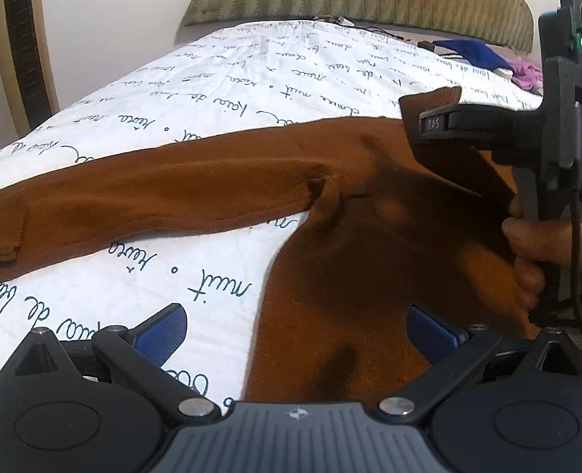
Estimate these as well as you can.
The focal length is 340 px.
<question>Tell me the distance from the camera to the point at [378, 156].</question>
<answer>31.5 centimetres</answer>
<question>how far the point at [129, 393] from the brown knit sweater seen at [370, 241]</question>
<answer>19.6 centimetres</answer>
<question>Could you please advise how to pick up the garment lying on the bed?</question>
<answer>Pinch a fold of fabric gently</answer>
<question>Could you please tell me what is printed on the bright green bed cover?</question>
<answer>The bed cover is actually white rather than green, and it has dark handwriting-style script printed on it.</answer>
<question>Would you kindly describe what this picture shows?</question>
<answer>A brown long-sleeved garment is spread out on a white bed cover printed with dark script, with black gripper fingers with blue parts in the foreground and a hand holding a dark device at the right.</answer>
